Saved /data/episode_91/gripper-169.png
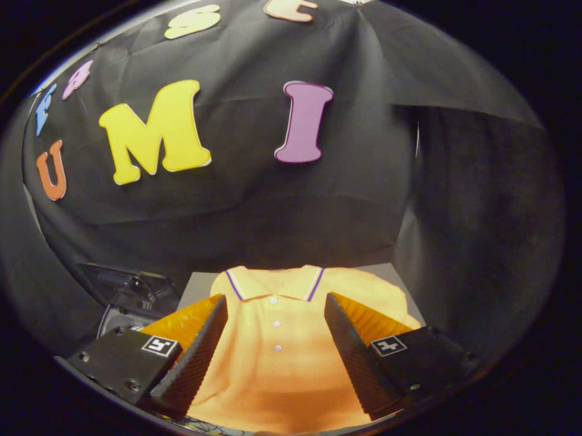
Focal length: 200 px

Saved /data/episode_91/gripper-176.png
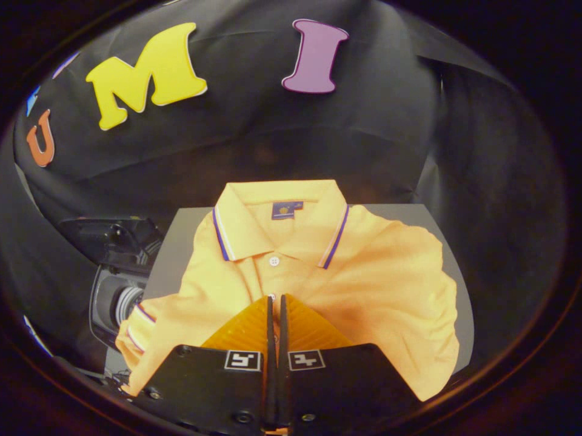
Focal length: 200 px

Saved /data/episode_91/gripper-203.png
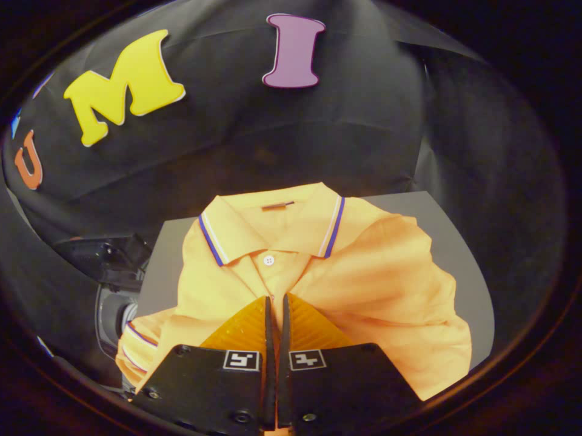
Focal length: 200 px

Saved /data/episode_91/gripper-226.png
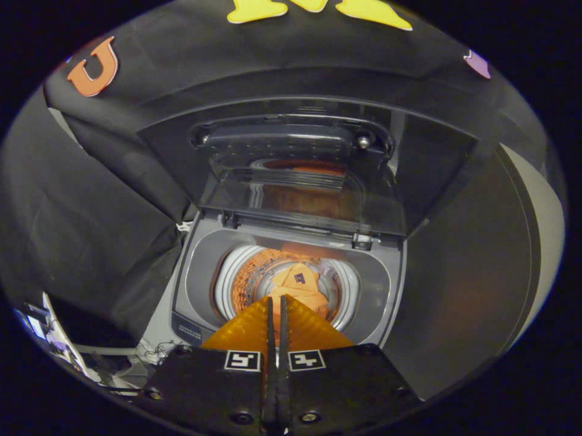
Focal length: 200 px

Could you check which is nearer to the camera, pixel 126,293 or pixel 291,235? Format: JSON {"estimate": "pixel 291,235"}
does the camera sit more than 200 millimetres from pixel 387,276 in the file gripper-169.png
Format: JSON {"estimate": true}
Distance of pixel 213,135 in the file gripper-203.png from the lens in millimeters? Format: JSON {"estimate_mm": 429}
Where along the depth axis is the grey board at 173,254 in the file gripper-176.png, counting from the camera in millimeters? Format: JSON {"estimate_mm": 202}
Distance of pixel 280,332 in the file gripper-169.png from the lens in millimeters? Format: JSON {"estimate_mm": 190}
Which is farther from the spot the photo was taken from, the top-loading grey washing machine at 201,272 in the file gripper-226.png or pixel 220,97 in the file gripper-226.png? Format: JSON {"estimate": "pixel 220,97 in the file gripper-226.png"}
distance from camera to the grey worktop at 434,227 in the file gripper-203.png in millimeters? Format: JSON {"estimate_mm": 178}
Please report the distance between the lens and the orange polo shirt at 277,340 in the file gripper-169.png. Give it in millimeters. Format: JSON {"estimate_mm": 180}
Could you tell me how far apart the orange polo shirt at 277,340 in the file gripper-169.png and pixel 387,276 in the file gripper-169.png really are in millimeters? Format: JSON {"estimate_mm": 214}
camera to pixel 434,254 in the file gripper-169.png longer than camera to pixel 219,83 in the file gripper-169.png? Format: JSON {"estimate": true}
